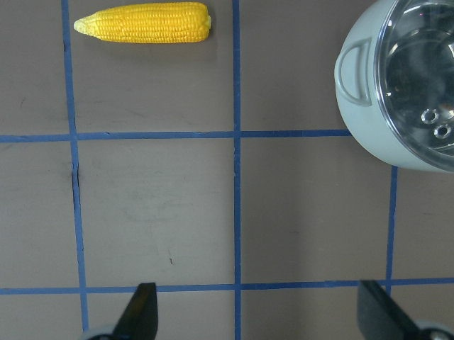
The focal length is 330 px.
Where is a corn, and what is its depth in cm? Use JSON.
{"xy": [145, 23], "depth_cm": 42.3}
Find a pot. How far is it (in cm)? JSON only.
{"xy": [368, 120], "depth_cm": 38.6}
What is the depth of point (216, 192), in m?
0.49
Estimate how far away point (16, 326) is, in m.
0.51
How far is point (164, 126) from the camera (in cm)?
48.0
